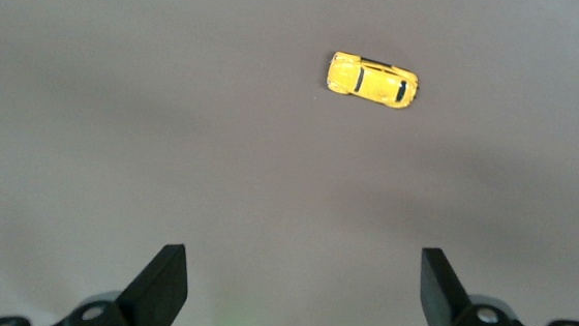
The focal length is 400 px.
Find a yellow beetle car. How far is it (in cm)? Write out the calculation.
Position in the image: (355, 75)
Edges: (328, 69), (415, 92)
Size in pixels = sqrt((415 - 328)^2 + (92 - 69)^2) = 90 px
Actual size ≈ 10.5 cm
Distance from the camera = focal length * actual size / size in pixels = 400 * 10.5 / 90 = 46.7 cm
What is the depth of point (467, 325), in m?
0.101
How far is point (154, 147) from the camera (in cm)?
53.0
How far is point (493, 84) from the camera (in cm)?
47.8
